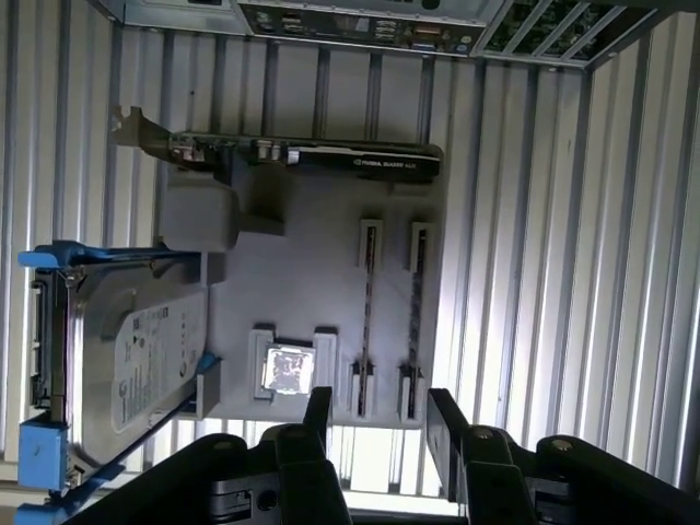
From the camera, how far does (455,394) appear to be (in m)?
0.335

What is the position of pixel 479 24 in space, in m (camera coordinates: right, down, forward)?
(0.079, -0.148, 0.262)

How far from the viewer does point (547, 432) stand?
33.6 centimetres

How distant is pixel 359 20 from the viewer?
0.896ft

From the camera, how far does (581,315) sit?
1.086 ft

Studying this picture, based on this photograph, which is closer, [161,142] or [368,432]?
[161,142]

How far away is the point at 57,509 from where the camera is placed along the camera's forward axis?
0.582 feet

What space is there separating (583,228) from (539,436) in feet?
0.544

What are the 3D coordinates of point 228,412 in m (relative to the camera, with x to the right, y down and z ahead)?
(-0.095, 0.112, 0.332)

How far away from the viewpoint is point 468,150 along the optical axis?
0.323 meters

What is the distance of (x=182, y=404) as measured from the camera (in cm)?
29.1

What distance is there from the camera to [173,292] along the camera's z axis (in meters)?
0.267

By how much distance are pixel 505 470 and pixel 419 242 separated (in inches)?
9.12

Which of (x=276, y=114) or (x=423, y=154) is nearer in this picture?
(x=423, y=154)

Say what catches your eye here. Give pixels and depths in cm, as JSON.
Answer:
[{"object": "flat grey plastic holder tray", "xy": [317, 252], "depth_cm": 32.3}, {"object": "ram", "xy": [416, 311], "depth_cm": 32.5}, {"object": "small square silver processor chip", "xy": [288, 371], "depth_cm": 31.7}, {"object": "long dark expansion card", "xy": [306, 159], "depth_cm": 24.7}]

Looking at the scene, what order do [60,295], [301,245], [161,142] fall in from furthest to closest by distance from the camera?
[301,245]
[161,142]
[60,295]

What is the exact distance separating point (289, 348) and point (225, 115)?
18.1 cm

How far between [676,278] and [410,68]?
25.9cm
